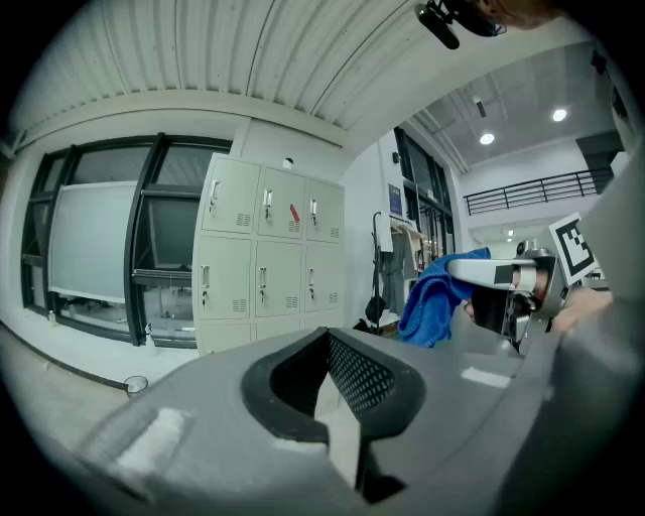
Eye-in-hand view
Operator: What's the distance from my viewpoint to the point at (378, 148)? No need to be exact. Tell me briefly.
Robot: Roughly 2.0 m from the viewpoint.
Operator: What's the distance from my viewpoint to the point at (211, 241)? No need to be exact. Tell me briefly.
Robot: Roughly 0.6 m from the viewpoint.
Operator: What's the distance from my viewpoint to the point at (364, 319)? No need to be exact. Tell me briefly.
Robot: Roughly 1.6 m from the viewpoint.
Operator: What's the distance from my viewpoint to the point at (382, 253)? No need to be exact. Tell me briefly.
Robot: Roughly 1.6 m from the viewpoint.
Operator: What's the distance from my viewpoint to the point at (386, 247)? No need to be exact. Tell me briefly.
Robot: Roughly 1.5 m from the viewpoint.
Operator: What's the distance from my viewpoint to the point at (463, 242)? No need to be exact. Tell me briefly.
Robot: Roughly 3.8 m from the viewpoint.
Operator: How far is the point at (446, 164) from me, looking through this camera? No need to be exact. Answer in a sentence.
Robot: It's 3.9 m away.
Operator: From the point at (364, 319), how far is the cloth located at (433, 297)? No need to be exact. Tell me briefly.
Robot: Best guess: 1.7 m.
